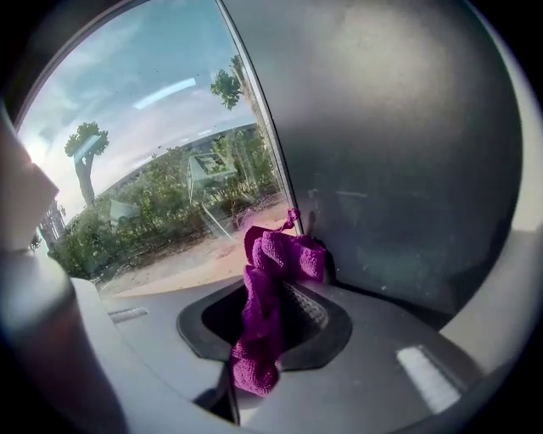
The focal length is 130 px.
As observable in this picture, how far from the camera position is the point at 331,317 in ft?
0.160

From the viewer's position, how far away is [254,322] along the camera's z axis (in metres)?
0.069

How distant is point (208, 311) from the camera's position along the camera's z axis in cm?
5.4

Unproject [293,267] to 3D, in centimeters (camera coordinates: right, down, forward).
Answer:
(2.1, 4.6, 10.4)

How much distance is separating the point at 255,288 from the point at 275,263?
2.5 cm

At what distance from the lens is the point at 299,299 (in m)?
0.077

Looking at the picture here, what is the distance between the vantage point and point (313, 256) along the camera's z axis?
0.327ft

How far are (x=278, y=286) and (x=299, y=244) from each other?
0.129 ft

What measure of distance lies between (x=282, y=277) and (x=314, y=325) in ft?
0.149

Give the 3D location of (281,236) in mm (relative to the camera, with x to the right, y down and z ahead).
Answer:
(10, 19, 106)

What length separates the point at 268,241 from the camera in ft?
0.335

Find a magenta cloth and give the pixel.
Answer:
(257, 344)

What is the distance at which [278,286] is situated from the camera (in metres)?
0.098

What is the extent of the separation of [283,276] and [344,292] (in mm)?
48

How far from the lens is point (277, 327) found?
2.89 inches
